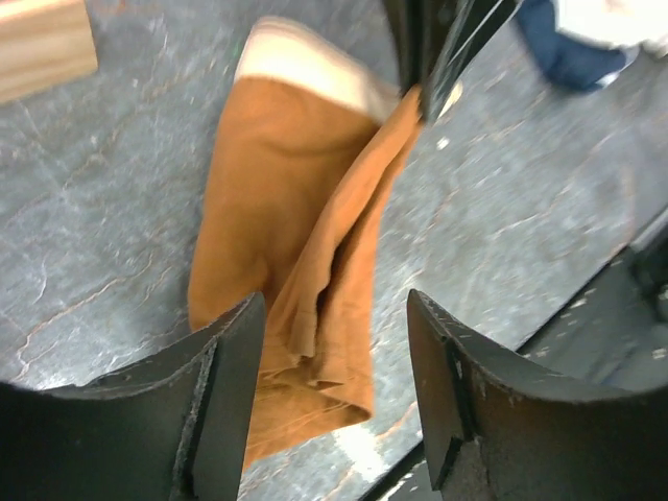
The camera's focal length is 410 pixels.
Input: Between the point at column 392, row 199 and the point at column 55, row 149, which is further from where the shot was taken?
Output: the point at column 392, row 199
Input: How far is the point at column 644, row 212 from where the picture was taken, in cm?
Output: roughly 37.6 cm
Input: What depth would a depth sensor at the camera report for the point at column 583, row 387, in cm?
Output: roughly 6.7 cm
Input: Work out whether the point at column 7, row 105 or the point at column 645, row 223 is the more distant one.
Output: the point at column 645, row 223
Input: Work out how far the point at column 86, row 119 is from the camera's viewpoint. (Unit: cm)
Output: roughly 20.2 cm
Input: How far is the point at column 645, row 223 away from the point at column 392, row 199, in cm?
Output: roughly 27.0 cm
